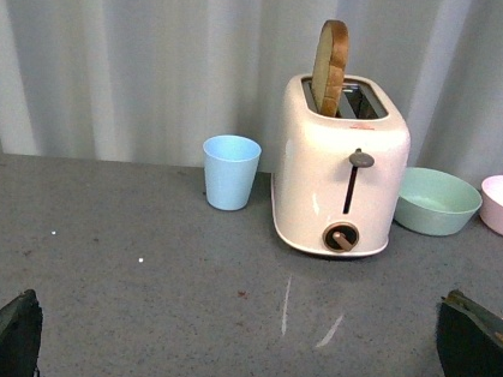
Prompt: If the toaster were pushed a little toward the left edge of the frame, would it get farther from the centre?
Response: No.

Prompt: Suppose a robot must pull the toaster, not push it, so it lines up with the image centre. Which side of the toaster should the gripper hold, right or left?
Response: Left.

